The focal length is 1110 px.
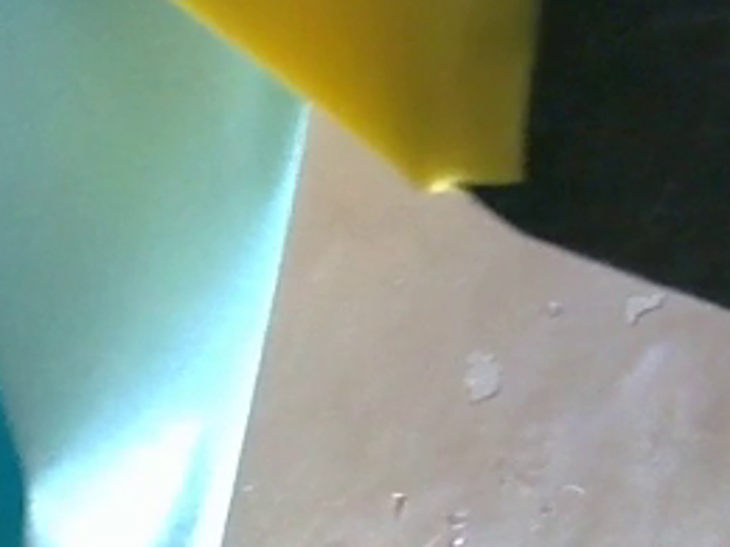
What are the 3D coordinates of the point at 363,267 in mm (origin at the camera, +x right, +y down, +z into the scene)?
(0, 0, 117)

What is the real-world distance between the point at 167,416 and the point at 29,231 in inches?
0.88

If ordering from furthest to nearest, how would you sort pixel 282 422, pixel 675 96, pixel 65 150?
1. pixel 282 422
2. pixel 65 150
3. pixel 675 96

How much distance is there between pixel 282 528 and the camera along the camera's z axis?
0.113m

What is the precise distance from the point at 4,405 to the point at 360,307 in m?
0.044

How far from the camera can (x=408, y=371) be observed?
125 mm

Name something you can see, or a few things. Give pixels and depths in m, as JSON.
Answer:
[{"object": "paper", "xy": [133, 366], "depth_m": 0.094}]

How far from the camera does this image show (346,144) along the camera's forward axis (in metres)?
0.112

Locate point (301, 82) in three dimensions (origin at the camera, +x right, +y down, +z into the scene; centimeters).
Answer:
(-0.4, -1.1, 6.4)

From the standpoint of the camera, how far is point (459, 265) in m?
0.130

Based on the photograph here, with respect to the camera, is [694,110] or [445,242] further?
[445,242]

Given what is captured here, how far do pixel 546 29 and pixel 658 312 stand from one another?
4.83 inches

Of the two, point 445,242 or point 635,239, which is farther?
point 445,242

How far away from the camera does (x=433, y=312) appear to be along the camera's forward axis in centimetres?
12.8

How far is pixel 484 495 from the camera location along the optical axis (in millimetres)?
141

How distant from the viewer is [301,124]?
0.350 ft

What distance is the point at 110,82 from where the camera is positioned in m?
0.089

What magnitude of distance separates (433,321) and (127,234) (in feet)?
0.151
